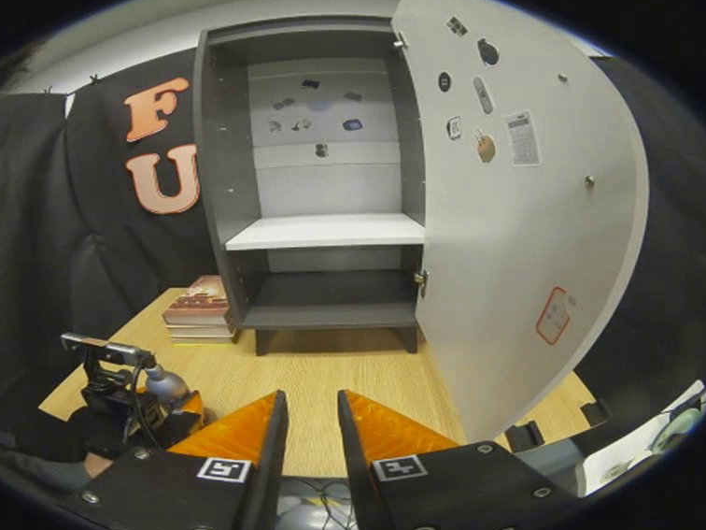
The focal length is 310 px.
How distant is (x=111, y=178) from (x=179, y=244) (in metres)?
0.396

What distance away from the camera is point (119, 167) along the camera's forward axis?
2.455ft

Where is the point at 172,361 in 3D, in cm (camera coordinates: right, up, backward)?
(-45.1, -27.7, -61.6)

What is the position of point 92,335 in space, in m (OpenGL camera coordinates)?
(-1.083, -0.327, -0.865)

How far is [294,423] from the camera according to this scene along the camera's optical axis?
46.8 centimetres

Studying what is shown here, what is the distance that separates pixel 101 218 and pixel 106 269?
229 millimetres

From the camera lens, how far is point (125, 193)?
791 millimetres

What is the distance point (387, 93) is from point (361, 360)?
839 millimetres

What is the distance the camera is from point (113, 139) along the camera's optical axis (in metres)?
0.702

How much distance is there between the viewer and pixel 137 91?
65.9 cm

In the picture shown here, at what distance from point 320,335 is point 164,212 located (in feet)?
2.294

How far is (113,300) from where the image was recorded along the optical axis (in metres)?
0.874

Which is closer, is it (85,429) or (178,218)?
(85,429)

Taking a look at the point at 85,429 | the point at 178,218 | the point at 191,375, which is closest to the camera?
the point at 85,429

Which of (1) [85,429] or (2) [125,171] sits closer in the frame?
(1) [85,429]

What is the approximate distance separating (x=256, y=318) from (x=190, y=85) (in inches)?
34.57

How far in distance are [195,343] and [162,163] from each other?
67.4 centimetres

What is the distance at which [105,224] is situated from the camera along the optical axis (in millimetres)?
795

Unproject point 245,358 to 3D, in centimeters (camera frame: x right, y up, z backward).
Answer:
(-25.4, -25.4, -64.6)

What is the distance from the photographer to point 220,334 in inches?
27.31

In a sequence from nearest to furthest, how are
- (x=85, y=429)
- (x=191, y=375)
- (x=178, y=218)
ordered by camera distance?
(x=85, y=429) < (x=191, y=375) < (x=178, y=218)

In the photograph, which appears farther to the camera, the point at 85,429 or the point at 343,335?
the point at 343,335

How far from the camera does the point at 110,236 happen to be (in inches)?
32.11
